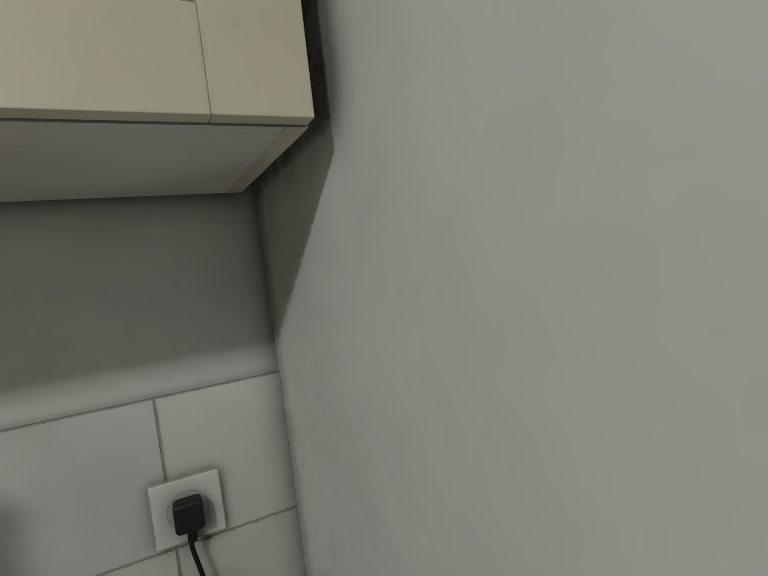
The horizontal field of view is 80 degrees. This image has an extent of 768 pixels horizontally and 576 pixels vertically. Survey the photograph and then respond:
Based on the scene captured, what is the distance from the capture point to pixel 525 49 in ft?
0.579

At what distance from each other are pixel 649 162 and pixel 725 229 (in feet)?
0.097

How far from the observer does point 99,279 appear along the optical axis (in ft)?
1.815

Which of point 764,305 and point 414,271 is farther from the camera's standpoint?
point 414,271

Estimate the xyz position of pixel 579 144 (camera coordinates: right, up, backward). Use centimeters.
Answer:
(6.8, 5.0, -16.1)

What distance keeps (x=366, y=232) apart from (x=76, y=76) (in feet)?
0.636

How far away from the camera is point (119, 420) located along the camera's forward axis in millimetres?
562

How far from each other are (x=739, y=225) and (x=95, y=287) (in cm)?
61.6

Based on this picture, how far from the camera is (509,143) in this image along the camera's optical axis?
19.1cm

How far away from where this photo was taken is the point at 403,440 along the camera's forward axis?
319 millimetres

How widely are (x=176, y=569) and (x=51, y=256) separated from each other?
42.2 centimetres

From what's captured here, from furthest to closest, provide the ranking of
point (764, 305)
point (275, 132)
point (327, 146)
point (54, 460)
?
point (54, 460)
point (327, 146)
point (275, 132)
point (764, 305)

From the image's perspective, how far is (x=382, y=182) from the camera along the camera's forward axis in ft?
0.971

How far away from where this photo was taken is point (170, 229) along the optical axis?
586mm

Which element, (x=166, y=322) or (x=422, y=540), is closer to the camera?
(x=422, y=540)

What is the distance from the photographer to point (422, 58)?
0.238 metres

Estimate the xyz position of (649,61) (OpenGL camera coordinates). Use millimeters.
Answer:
(78, 67, -136)

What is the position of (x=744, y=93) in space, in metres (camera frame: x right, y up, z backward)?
(0.091, 0.049, -0.116)

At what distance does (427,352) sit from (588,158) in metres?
0.149

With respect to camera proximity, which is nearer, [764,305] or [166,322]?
[764,305]

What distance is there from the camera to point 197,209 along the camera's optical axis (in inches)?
23.63

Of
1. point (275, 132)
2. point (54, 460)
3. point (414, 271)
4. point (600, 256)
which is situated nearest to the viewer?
point (600, 256)

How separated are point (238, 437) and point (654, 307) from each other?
592 millimetres
